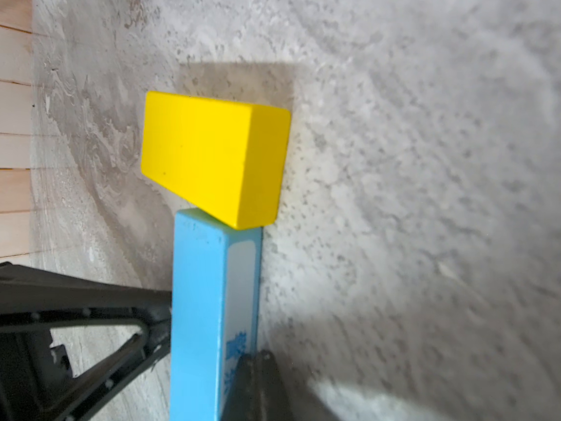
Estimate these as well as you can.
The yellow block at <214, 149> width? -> 2.8 cm
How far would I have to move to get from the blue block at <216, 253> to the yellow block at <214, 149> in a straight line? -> 2.5 cm
